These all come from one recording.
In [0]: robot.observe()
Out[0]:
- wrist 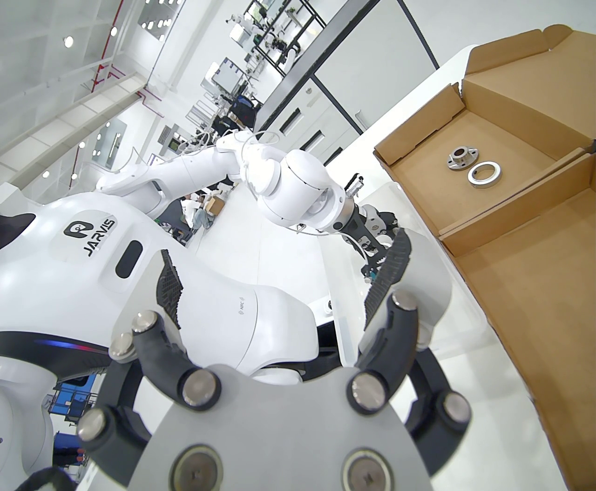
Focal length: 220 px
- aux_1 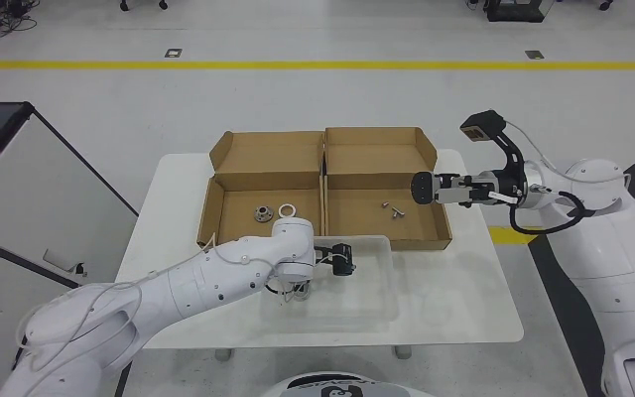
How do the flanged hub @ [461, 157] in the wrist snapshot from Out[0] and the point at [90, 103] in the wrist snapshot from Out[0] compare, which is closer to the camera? The flanged hub @ [461, 157] in the wrist snapshot from Out[0]
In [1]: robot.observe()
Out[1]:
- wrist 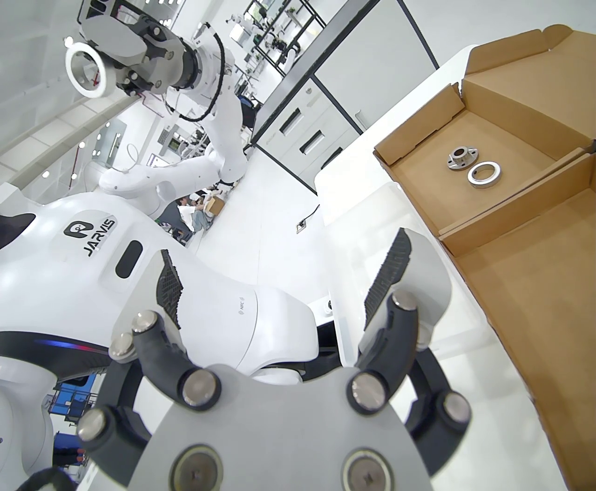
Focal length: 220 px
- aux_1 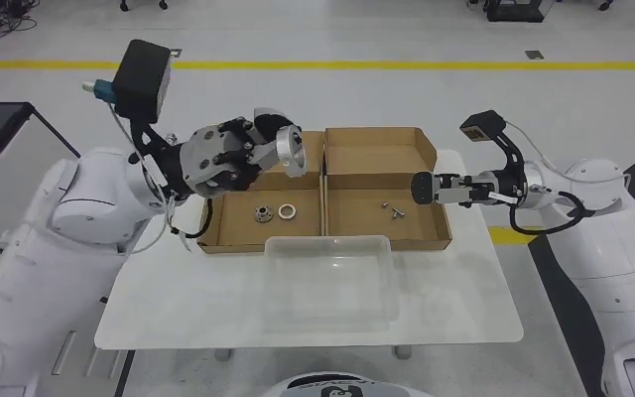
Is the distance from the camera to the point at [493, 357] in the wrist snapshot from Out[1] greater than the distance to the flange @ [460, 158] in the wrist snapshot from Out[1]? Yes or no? No
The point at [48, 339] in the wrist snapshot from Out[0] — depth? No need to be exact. 0.26 m
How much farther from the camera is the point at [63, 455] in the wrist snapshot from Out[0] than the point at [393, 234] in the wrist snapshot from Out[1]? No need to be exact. 2.26 m
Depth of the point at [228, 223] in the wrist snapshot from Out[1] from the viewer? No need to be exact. 3.94 m
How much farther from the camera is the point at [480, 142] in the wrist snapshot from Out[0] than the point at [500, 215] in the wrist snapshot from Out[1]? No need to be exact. 0.12 m
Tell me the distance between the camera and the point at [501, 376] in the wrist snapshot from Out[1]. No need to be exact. 0.26 m
